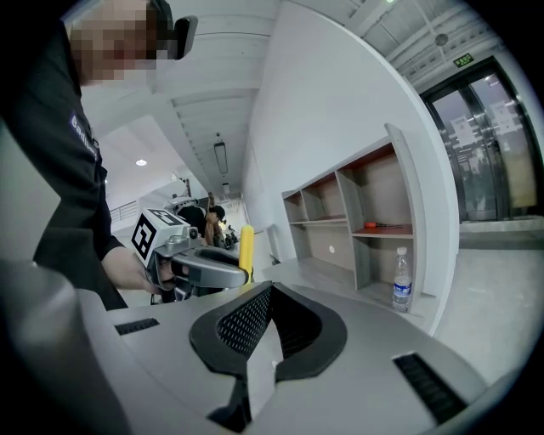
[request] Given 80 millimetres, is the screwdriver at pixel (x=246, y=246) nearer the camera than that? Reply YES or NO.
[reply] NO
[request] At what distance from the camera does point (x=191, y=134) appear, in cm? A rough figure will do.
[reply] Close to 185 centimetres.
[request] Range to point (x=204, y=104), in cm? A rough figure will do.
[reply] Depth: 136 centimetres.
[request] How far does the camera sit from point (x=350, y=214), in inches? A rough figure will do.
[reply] That's 19 inches.
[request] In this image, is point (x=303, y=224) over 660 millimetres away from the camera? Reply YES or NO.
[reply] YES
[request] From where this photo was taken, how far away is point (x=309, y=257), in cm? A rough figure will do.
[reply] Maybe 102 centimetres.
